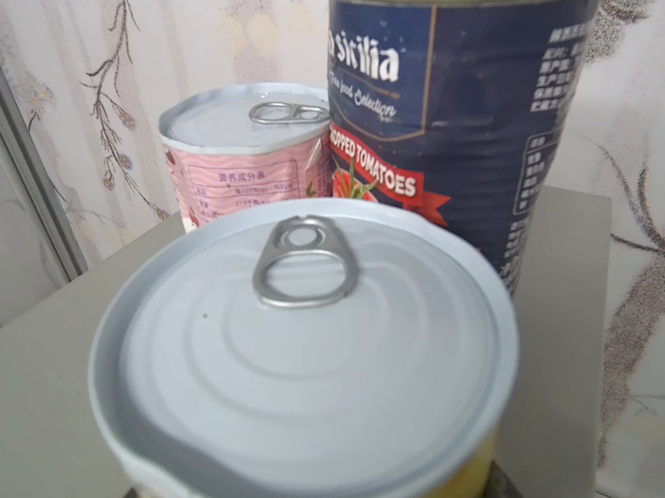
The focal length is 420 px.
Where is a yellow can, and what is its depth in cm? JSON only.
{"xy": [305, 353], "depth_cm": 7.7}
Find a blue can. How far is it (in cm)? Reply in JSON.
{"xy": [458, 38], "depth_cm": 9.5}
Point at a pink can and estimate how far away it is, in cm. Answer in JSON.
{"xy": [243, 136], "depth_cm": 15.8}
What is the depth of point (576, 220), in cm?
21.3
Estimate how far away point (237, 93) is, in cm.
19.8
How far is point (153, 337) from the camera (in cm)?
8.1
